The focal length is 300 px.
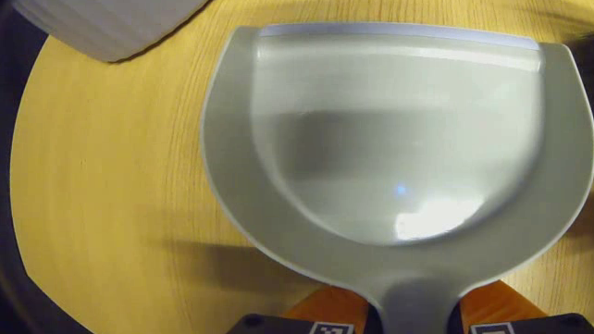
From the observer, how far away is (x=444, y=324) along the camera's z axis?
8.8 cm

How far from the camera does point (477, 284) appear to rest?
90 millimetres

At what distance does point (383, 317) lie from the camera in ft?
0.313

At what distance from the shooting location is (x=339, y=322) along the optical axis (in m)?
0.090

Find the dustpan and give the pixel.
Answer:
(394, 142)

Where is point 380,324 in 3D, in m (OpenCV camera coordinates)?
(0.026, 0.068, 0.095)

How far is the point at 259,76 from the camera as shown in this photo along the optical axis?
6.09 inches

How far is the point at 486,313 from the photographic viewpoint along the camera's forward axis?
7.4cm

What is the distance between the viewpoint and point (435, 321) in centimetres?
8.9

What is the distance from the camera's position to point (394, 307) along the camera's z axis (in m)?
0.098
